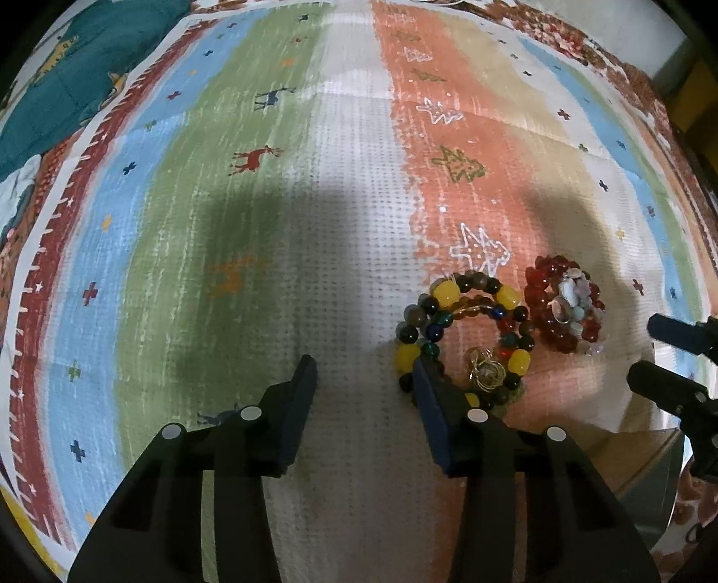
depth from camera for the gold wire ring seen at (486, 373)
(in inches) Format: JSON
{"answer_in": 5.2}
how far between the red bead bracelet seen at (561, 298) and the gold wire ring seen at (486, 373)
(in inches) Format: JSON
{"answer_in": 3.1}
